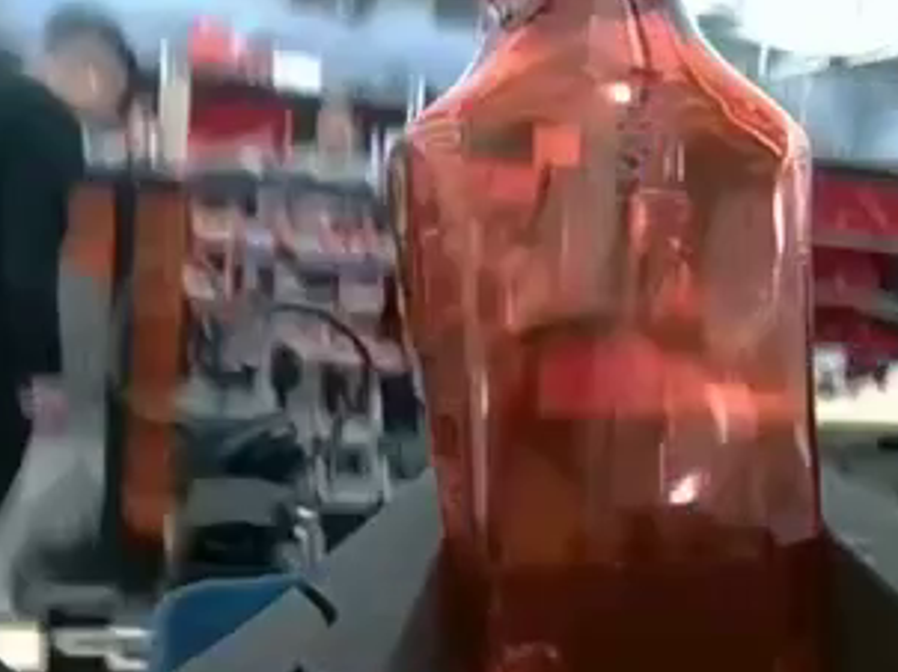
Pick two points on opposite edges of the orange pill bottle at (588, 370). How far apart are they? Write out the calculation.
Actual size ≈ 3.6 cm
Edges: (422, 378), (814, 361)
Size in the image = sqrt((814 - 422)^2 + (378 - 361)^2) = 392 px
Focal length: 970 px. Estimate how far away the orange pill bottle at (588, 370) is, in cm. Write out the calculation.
Distance = focal length * actual size / size in the image = 970 * 3.6 / 392 = 8.9 cm
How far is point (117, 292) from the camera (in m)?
2.499
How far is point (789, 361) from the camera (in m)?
0.086
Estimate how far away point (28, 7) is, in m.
3.789
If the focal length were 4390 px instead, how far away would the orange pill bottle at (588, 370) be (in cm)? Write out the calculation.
Distance = focal length * actual size / size in the image = 4390 * 3.6 / 392 = 40.3 cm
